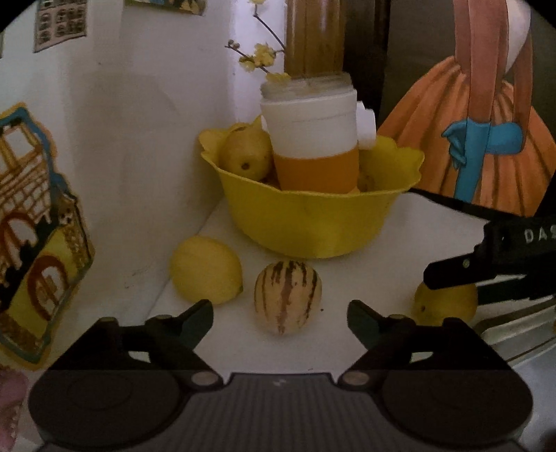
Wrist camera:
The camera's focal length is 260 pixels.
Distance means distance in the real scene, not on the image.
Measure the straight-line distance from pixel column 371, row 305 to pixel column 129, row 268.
19.8 cm
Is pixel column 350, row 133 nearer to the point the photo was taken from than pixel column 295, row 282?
no
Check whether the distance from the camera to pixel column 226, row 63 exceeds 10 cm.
yes
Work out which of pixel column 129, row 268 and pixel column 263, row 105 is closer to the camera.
pixel column 129, row 268
